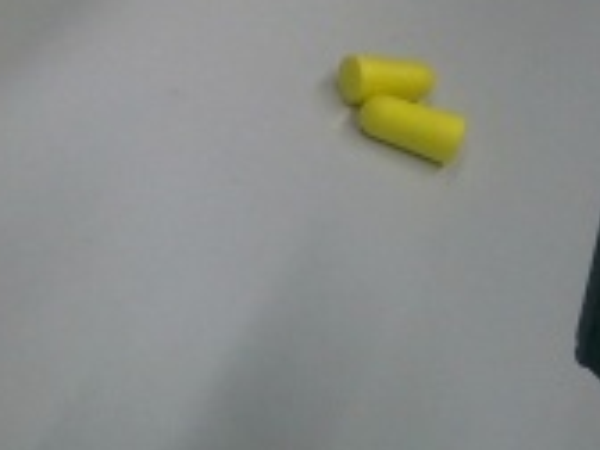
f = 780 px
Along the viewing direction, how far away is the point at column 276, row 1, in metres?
About 0.230 metres
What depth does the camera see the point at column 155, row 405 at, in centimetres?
About 15.1 centimetres
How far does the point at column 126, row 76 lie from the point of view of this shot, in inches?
About 7.7 inches
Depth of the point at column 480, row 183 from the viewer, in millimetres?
About 210 millimetres
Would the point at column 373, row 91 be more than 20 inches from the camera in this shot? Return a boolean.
False
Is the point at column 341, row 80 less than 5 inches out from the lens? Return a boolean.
False
